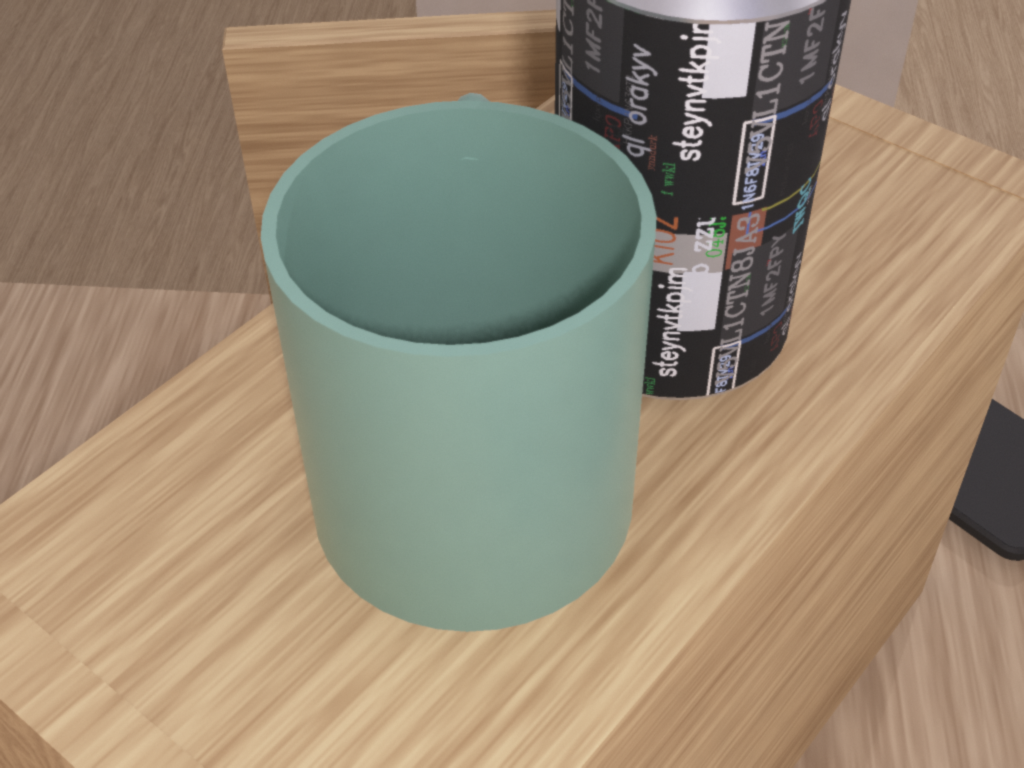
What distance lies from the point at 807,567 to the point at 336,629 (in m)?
0.137

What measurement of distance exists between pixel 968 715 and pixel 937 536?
71mm

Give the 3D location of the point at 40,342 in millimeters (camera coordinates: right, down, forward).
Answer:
(-237, -21, 686)

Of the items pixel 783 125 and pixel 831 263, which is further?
pixel 831 263

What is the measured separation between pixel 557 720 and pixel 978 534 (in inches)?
13.71

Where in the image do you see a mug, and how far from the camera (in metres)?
(465,431), 0.265 metres

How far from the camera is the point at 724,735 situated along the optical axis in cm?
39.5

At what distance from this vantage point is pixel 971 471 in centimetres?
61.1

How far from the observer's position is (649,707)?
1.031ft

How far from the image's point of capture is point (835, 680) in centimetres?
50.5

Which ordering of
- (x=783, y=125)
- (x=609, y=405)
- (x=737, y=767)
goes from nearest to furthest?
(x=609, y=405) < (x=783, y=125) < (x=737, y=767)

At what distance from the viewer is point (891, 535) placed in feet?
1.501

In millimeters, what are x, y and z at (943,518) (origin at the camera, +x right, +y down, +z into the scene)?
(167, 52, 529)

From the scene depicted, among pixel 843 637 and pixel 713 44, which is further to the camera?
pixel 843 637

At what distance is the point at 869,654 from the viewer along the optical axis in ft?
1.777

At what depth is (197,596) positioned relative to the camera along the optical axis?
1.063 feet

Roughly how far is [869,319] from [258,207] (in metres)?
0.257

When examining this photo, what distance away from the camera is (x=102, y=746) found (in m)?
0.297
